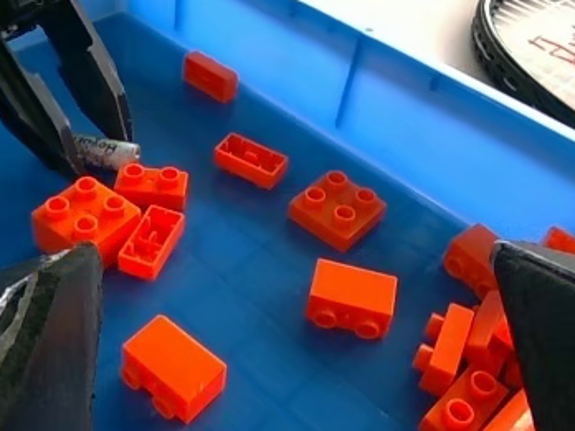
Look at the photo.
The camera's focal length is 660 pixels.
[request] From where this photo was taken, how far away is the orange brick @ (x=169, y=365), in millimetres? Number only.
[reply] 208
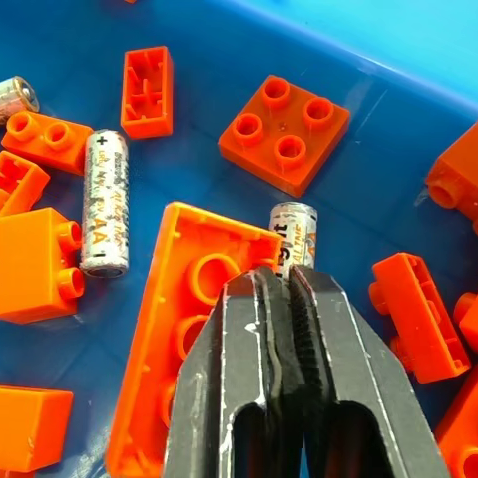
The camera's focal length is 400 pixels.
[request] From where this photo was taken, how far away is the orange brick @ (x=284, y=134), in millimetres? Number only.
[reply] 123
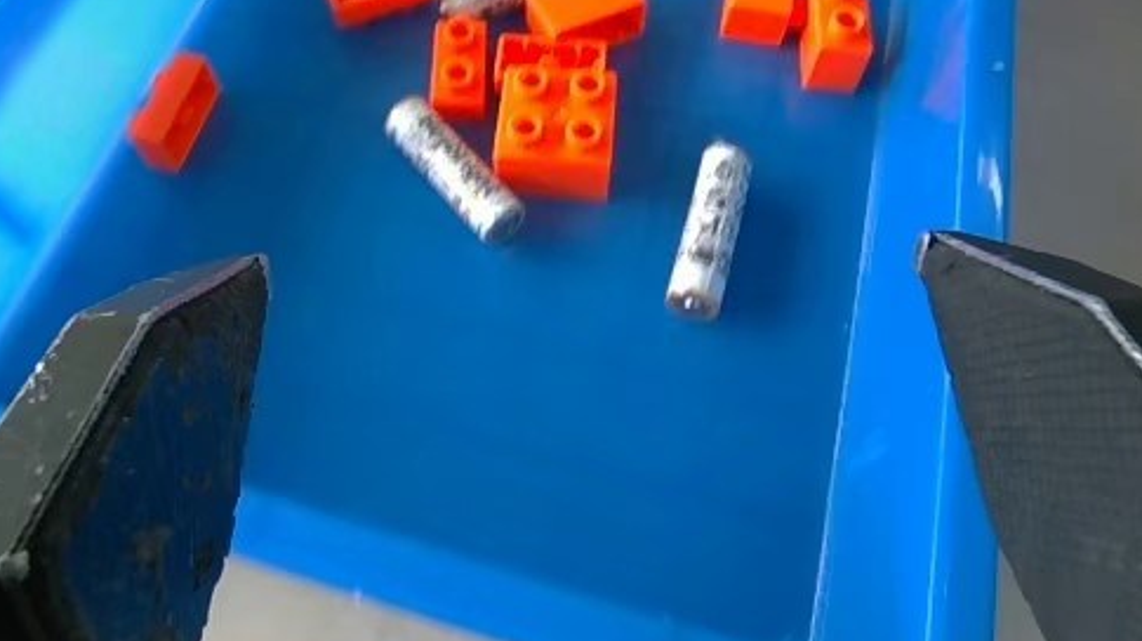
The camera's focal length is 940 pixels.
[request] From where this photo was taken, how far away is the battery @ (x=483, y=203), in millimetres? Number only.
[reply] 236
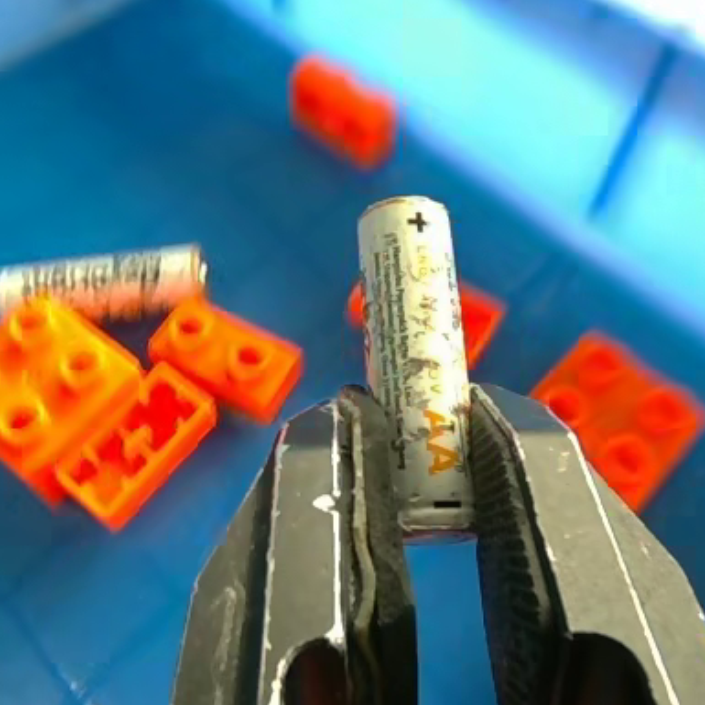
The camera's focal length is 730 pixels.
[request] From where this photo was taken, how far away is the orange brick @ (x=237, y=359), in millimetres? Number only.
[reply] 156
